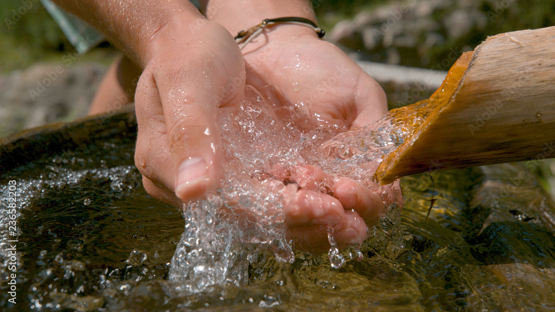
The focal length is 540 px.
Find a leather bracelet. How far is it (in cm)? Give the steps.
Position in the image: (271, 21)
Opposite edges: (236, 36), (317, 25)
Size in pixels = √((317 − 236)² + (36 − 25)²) = 82 px
True size ≈ 5.8 cm
Distance from the camera = focal length × true size / size in pixels = 540 × 5.8 / 82 = 38.2 cm
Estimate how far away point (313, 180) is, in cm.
25.7
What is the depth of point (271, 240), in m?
0.253
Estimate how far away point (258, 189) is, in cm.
25.0
